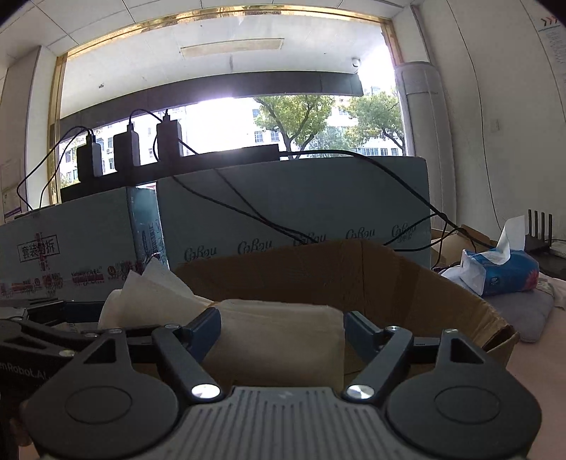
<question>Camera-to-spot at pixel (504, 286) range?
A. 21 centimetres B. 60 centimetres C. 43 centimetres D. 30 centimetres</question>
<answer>C. 43 centimetres</answer>
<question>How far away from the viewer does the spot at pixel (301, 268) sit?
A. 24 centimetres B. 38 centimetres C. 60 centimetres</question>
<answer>B. 38 centimetres</answer>
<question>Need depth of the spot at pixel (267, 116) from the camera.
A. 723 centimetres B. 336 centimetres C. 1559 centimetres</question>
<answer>B. 336 centimetres</answer>
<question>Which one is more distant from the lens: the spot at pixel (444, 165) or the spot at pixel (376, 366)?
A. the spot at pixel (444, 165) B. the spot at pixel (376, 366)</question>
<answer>A. the spot at pixel (444, 165)</answer>
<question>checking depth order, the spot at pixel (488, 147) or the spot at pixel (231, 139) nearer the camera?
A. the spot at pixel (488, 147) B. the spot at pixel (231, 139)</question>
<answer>A. the spot at pixel (488, 147)</answer>
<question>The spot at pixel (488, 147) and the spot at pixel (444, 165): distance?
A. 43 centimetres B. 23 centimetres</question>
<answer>A. 43 centimetres</answer>
